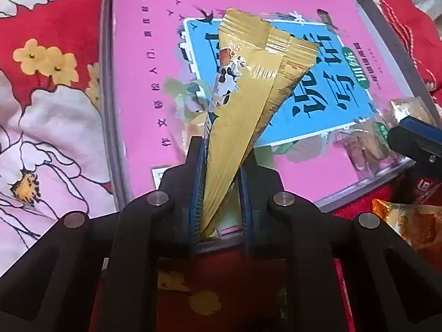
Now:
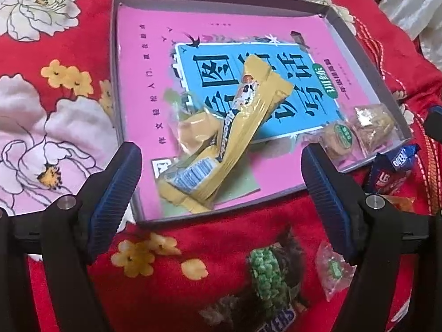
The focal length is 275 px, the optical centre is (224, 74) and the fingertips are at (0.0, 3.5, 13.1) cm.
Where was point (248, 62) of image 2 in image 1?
[270, 41]
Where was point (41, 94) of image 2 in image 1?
[14, 82]
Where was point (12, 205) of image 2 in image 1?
out of view
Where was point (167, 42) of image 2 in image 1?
[174, 17]
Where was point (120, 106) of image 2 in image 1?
[112, 97]
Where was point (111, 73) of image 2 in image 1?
[100, 55]
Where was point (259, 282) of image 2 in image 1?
[286, 323]
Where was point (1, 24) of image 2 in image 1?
out of view
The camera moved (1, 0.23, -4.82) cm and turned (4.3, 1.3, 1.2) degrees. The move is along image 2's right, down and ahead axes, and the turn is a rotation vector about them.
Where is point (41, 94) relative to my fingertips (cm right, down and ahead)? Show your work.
Match in image 1: (14, 82)
Lens distortion: too large to triangulate
Estimated depth ~ 17.0 cm
Right of the camera ~ -13.4 cm
Down from the camera ~ 1.4 cm
From the fingertips = (right, down, depth) - fingertips = (-13.4, 1.4, 17.0) - (0.0, 3.5, 13.1) = (-13.4, -2.1, 3.9) cm
Between the fingers? no
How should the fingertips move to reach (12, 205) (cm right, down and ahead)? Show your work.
Match in image 1: out of view, so can't triangulate
Estimated depth ~ 11.5 cm
Right of the camera ~ -12.8 cm
Down from the camera ~ 7.9 cm
From the fingertips = (right, down, depth) - fingertips = (-12.8, 7.9, 11.5) - (0.0, 3.5, 13.1) = (-12.8, 4.4, -1.6) cm
Between the fingers? no
